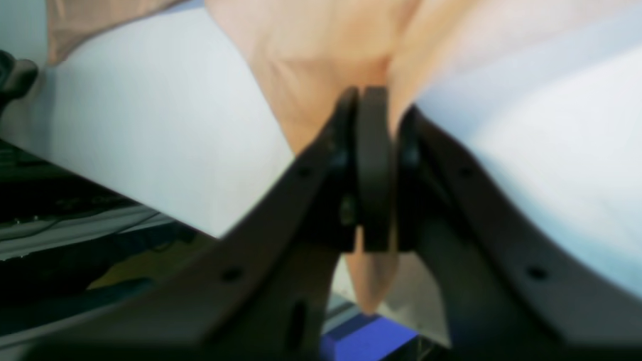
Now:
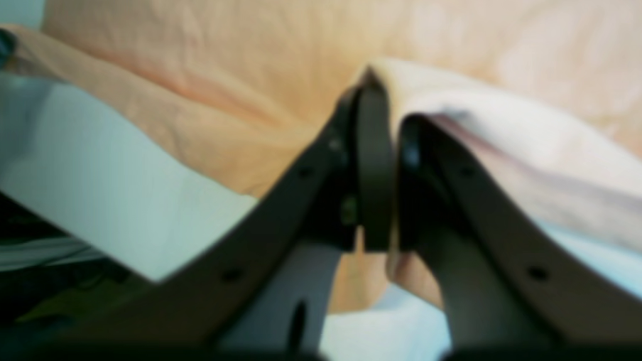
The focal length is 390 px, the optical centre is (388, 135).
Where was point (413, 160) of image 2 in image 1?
on the gripper
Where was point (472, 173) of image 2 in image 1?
on the gripper
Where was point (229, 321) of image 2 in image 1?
on the gripper
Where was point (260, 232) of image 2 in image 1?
on the gripper
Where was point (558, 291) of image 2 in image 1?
on the gripper
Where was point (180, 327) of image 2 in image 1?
on the gripper
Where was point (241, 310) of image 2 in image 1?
on the gripper
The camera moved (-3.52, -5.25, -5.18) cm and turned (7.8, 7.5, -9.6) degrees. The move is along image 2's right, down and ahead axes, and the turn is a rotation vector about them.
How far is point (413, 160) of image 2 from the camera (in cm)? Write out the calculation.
Same point in image 1: it moves with the camera, so can't triangulate
Depth by eye ~ 9.4 cm
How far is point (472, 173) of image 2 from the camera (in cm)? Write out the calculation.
Same point in image 1: it moves with the camera, so can't triangulate
Depth by eye ~ 8.5 cm
